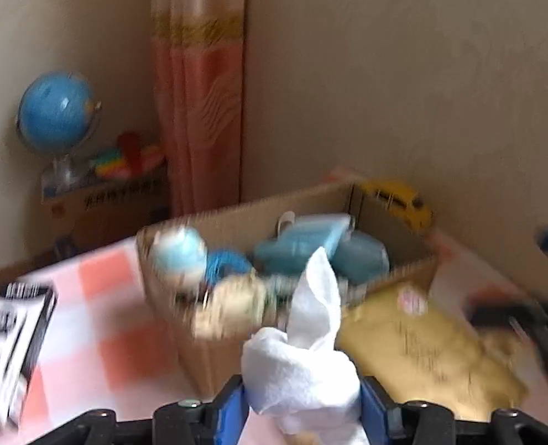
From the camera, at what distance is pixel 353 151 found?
2.040 feet

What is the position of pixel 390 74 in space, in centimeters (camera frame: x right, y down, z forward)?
(15.1, -20.4, 51.7)

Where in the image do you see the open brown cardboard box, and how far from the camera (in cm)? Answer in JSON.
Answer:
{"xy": [199, 359], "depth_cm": 25.1}

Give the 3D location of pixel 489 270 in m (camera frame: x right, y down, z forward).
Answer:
(0.247, 0.049, 0.426)

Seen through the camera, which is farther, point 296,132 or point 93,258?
point 296,132

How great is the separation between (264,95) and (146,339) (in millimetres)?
607

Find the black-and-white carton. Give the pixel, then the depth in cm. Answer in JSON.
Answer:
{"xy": [3, 353], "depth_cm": 28.1}

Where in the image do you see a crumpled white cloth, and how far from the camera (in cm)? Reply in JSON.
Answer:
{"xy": [307, 364], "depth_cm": 12.1}

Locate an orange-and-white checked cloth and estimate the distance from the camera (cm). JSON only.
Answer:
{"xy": [110, 353], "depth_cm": 31.7}

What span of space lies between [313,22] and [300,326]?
0.62 metres

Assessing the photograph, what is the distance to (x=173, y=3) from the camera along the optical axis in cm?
71.7

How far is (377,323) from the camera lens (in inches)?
10.64

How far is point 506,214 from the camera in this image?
410 mm

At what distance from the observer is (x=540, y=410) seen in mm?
265

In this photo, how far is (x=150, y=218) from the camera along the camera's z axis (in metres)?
1.07

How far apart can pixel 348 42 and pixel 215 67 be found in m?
0.32

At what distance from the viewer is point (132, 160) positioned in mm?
1047

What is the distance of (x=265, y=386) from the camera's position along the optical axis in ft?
0.41

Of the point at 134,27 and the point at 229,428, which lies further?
the point at 134,27

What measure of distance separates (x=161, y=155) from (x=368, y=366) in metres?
0.94

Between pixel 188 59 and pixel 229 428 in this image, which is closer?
pixel 229 428
